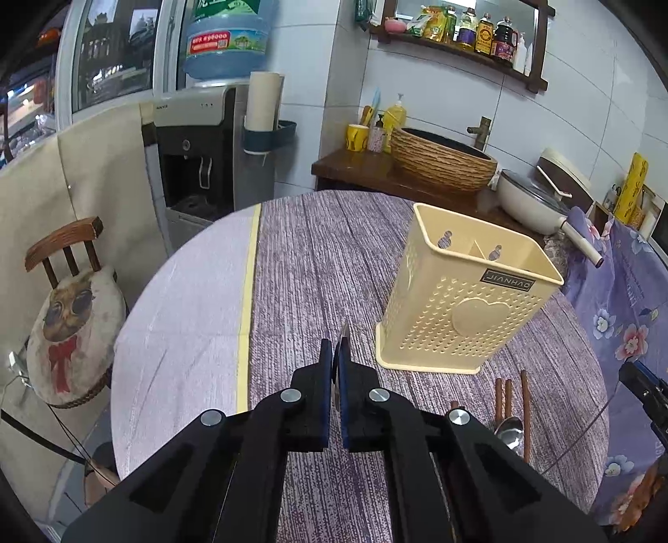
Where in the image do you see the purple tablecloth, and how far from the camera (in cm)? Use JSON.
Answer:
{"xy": [317, 267], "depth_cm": 35.9}

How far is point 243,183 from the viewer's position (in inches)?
27.78

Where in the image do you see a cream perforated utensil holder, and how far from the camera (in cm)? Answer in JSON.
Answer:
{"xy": [468, 301], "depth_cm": 17.8}

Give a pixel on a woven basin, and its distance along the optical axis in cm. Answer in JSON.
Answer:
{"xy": [443, 159], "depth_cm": 62.5}

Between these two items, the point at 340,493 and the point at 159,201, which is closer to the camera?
the point at 340,493

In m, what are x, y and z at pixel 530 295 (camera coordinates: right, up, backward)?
(0.163, -0.013, -0.167)

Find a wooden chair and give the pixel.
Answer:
(67,251)

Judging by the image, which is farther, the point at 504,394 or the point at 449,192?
the point at 449,192

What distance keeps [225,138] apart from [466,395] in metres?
0.725

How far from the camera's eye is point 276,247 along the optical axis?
0.383 meters

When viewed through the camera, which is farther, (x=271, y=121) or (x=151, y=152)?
(x=151, y=152)

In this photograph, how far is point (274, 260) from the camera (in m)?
0.360

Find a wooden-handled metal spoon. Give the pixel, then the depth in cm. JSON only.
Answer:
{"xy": [512, 430], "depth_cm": 17.5}

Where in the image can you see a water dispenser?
[196, 146]

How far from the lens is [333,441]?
0.631ft

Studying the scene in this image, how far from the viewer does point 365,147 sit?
0.936 metres

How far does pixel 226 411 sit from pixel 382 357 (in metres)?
0.164

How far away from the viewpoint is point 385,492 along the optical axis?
0.159m

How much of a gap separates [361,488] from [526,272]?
0.709ft

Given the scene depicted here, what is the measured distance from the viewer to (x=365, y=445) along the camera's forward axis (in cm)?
6.1

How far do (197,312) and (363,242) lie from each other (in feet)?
0.918

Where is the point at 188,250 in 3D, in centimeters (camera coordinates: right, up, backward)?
(-22.8, 4.6, -35.0)

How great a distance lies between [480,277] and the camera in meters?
0.162
